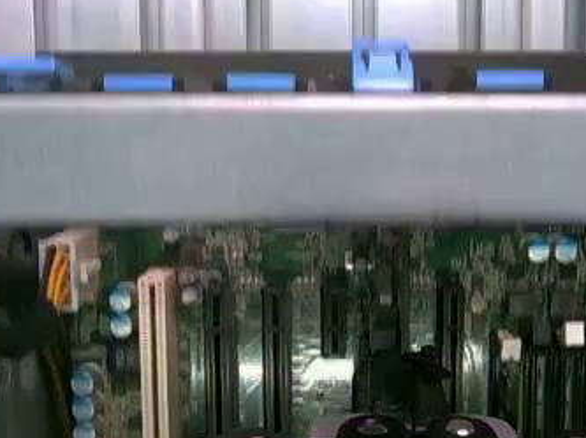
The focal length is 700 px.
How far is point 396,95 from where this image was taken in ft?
0.309

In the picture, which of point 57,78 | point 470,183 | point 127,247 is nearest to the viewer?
point 470,183

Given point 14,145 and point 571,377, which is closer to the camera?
point 14,145

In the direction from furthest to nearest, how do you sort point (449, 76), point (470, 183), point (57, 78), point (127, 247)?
point (127, 247), point (449, 76), point (57, 78), point (470, 183)

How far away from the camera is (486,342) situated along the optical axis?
0.247 meters

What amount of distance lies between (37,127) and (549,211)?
0.069 meters

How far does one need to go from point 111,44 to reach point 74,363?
0.380 ft

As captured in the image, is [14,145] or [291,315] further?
[291,315]

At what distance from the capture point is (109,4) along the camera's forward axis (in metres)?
0.257

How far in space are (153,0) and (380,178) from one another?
0.627 ft

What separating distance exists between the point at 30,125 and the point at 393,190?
4.9 cm

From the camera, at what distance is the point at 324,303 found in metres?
0.251

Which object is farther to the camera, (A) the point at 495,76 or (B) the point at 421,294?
(B) the point at 421,294

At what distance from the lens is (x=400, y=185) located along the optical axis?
0.301 ft

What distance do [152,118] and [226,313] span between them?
16.7cm

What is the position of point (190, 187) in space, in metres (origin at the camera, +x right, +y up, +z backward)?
(-0.013, 0.004, -0.094)

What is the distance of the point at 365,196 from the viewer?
3.63 inches

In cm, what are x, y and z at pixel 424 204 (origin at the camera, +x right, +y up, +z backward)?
(1.8, 0.2, -9.2)

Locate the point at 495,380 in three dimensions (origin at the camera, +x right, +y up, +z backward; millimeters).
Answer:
(73, -58, -248)

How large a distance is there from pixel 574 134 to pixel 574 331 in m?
0.156

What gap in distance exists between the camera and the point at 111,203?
3.77 inches

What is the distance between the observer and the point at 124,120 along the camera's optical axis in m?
0.094

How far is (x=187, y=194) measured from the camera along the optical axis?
9.4 centimetres
